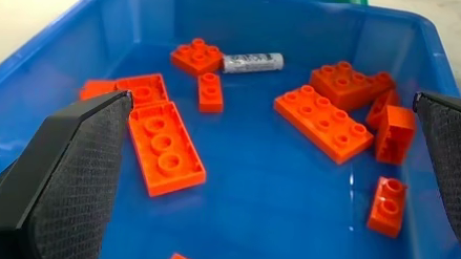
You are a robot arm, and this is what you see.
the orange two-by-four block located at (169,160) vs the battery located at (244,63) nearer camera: orange two-by-four block
